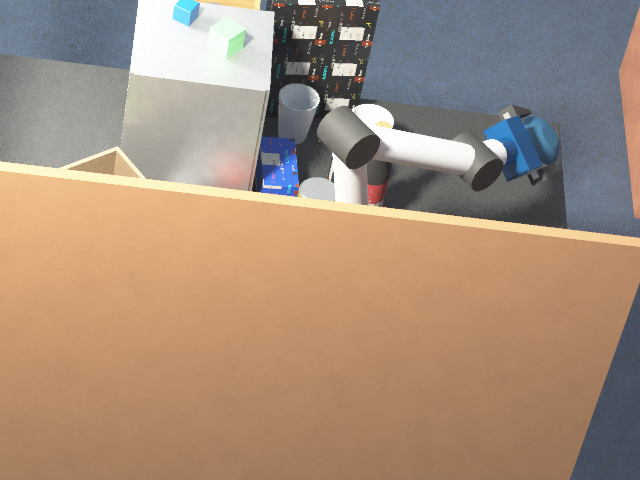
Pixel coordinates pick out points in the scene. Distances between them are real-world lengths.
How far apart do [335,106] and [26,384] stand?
34.00 inches

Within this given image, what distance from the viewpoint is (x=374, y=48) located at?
6.132 m

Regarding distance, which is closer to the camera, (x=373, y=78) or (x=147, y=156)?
(x=147, y=156)

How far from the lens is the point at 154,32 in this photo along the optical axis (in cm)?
414.5

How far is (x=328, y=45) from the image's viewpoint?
4.396 m

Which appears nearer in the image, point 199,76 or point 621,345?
point 199,76

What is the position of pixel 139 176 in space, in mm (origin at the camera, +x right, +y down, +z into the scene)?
(-309, -109, 4101)

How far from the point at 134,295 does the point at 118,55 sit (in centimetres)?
217.1

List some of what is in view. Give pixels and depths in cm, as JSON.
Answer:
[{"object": "cup", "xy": [296, 111], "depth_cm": 439.2}, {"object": "box", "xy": [277, 167], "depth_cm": 430.5}]

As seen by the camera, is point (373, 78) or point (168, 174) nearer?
point (168, 174)

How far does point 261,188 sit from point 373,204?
20.3cm

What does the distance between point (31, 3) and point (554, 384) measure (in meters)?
2.477

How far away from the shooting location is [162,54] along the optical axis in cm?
410.8

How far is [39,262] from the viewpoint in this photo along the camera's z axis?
3.824 metres

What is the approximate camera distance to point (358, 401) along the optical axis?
13.292ft

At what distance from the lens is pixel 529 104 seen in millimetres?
6069

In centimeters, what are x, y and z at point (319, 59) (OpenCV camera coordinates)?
(-0.1, -33.3, 441.8)

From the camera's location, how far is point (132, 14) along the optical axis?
6083mm
